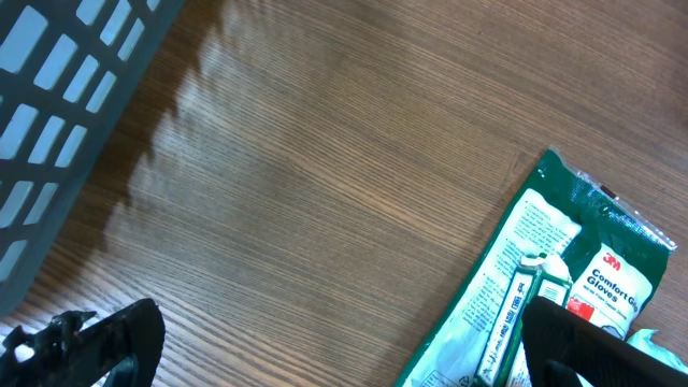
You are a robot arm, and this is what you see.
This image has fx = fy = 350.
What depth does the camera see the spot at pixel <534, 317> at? It's 8.1cm away.
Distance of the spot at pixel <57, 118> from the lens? Its depth is about 19.7cm.
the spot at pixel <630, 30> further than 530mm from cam no
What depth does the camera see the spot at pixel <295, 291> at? 26.1cm.
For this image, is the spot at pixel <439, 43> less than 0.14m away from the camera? no
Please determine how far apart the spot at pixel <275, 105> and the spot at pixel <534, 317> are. roughly 23.5cm
